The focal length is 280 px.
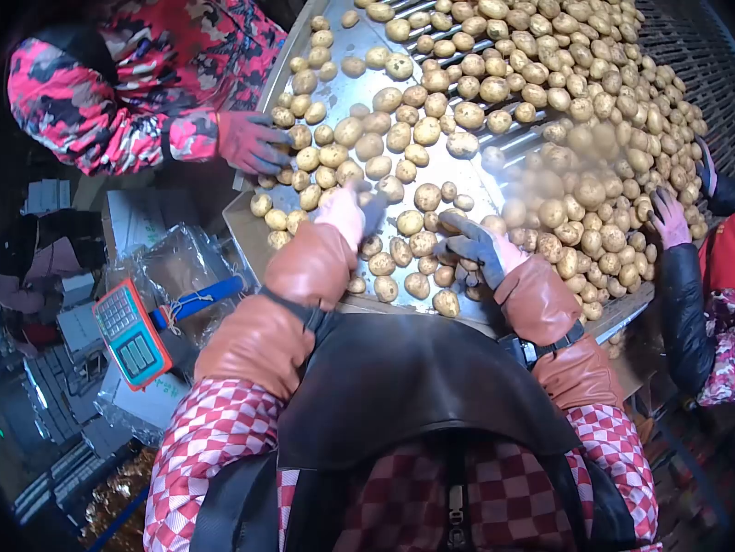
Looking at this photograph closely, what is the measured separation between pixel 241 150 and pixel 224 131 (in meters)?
0.051

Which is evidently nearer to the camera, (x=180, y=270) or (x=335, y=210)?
(x=335, y=210)

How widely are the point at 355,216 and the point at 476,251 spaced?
17.9cm

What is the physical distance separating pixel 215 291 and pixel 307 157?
1.963ft

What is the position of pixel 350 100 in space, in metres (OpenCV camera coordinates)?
(-0.037, -0.355, 0.494)

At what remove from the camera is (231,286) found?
3.110 ft

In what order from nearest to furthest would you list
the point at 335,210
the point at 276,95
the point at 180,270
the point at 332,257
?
1. the point at 332,257
2. the point at 335,210
3. the point at 276,95
4. the point at 180,270

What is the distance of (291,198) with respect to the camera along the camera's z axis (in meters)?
0.570

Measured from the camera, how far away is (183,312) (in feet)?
2.290

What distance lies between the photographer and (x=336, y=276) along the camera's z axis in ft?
1.198

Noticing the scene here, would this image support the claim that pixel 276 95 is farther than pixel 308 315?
Yes

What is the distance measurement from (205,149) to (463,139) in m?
0.446

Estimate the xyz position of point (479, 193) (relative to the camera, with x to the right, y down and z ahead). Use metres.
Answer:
(0.209, -0.155, 0.485)

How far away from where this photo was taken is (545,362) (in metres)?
0.309

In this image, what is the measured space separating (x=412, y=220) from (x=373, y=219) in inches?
3.86

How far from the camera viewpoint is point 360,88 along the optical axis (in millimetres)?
484

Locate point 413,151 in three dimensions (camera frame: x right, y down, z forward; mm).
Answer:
(80, -223, 469)

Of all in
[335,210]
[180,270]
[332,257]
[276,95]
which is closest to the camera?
[332,257]

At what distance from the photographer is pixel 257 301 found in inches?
12.97

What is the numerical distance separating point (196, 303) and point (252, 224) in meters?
0.299

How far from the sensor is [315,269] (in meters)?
0.357

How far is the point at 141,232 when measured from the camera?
41.67 inches
